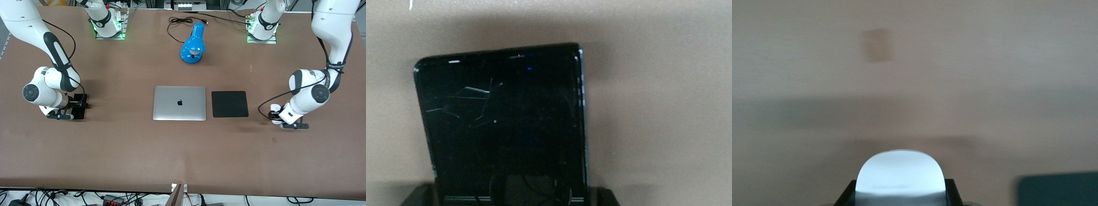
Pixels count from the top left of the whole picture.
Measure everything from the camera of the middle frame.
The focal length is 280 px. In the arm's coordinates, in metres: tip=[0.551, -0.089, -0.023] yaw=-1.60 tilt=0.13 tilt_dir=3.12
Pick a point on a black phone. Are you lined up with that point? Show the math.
Black phone: at (504, 128)
Where the gripper would land: (516, 195)
Gap right in the picture: about -0.002 m
Gap up in the picture: about 0.054 m
Picture right, in the arm's axes = (cos(yaw), sin(yaw)) = (cos(-1.60), sin(-1.60)) = (-0.029, -1.000)
Picture up, in the arm's axes = (-sin(yaw), cos(yaw)) = (1.000, -0.029)
Move = gap right * picture right + gap up * picture up = -0.002 * (-0.029, -1.000) + 0.054 * (1.000, -0.029) = (0.054, 0.000) m
New position = tip + move = (0.551, -0.089) + (0.054, 0.000) = (0.605, -0.089) m
Distance to move = sqrt(0.054^2 + 0.000^2) = 0.054 m
Lined up (within 0.02 m)? 0.054 >= 0.02, so no
